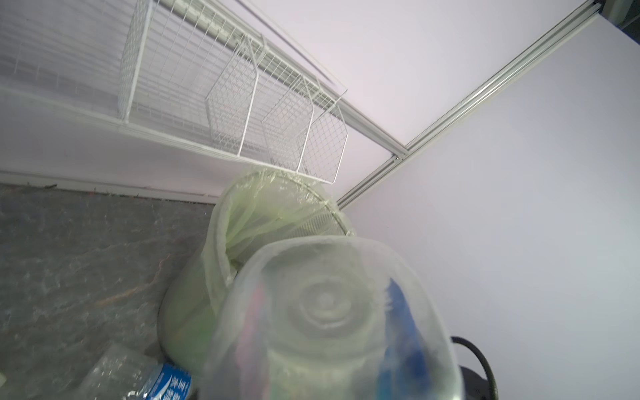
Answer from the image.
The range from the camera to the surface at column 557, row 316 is 558mm.
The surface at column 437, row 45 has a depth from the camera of 483mm.
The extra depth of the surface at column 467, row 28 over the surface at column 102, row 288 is 110mm.
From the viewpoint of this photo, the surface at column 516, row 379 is 594mm away.
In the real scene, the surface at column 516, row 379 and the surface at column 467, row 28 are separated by 821mm, point to point.
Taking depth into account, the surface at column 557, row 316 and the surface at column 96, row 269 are 992mm apart.
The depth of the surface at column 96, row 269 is 373mm.
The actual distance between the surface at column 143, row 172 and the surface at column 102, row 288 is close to 221mm.
